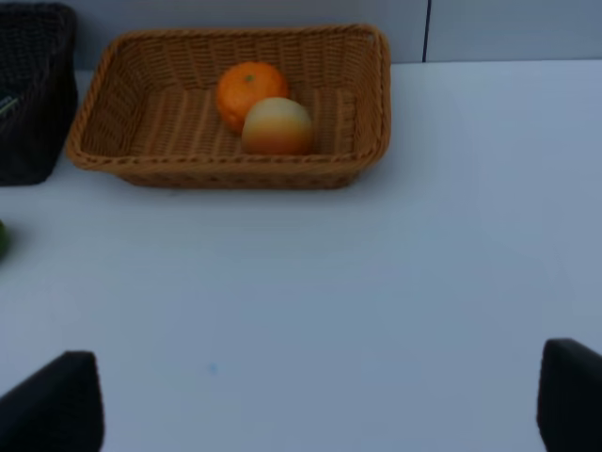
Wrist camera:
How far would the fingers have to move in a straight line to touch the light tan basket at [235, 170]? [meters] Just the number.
0.392
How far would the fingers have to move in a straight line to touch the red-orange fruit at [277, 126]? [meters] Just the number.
0.403
